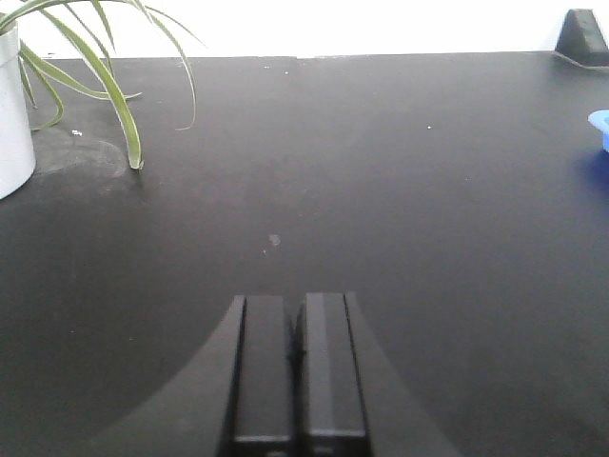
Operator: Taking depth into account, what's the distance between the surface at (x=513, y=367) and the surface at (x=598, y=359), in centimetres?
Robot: 5.4 centimetres
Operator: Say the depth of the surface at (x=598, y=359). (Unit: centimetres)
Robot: 28.5 centimetres
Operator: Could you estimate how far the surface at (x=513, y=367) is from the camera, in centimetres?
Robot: 28.0 centimetres
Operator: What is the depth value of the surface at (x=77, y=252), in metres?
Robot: 0.364 metres
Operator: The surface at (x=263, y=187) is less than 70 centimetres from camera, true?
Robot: yes
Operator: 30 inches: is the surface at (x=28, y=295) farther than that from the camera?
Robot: no
